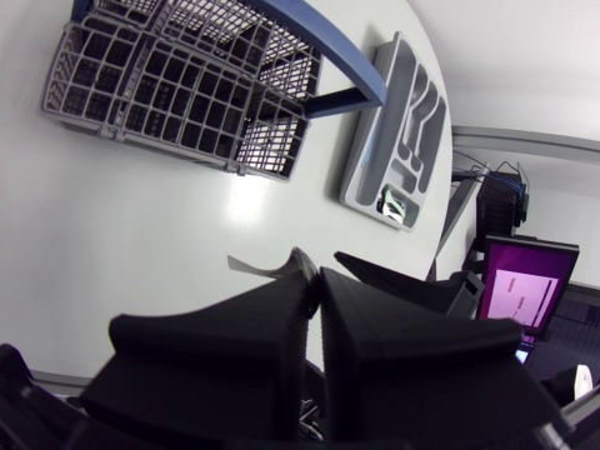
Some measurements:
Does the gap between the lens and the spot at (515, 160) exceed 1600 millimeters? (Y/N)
N
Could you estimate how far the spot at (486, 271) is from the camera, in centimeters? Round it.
108 centimeters
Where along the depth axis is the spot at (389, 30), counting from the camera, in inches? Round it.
19 inches
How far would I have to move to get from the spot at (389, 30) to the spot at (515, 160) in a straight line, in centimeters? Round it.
110 centimeters
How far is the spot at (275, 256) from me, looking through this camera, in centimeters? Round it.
42 centimeters
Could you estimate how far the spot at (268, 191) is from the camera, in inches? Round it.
15 inches
